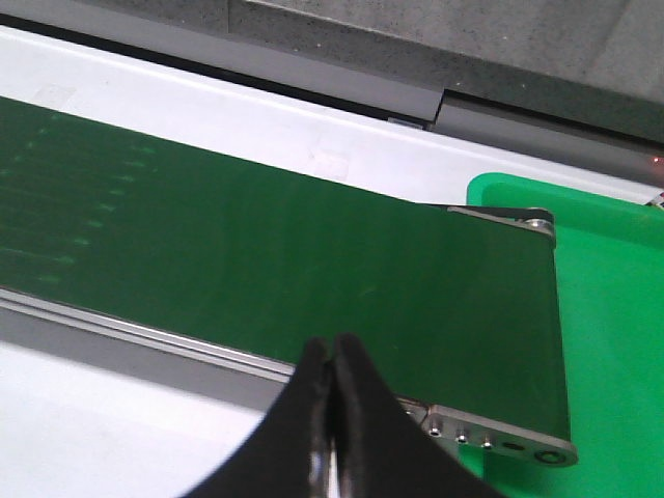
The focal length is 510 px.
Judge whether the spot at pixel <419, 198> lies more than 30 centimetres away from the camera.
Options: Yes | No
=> Yes
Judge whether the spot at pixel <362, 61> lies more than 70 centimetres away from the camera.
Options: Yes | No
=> No
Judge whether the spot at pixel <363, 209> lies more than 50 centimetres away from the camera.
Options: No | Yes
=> No
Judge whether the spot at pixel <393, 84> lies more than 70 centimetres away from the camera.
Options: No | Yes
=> No
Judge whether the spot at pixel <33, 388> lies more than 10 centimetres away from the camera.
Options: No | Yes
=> Yes
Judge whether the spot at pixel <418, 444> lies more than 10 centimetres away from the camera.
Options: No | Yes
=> No
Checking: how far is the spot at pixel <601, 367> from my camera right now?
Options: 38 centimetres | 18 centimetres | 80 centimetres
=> 38 centimetres
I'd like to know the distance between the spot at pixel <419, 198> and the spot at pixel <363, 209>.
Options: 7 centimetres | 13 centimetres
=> 13 centimetres
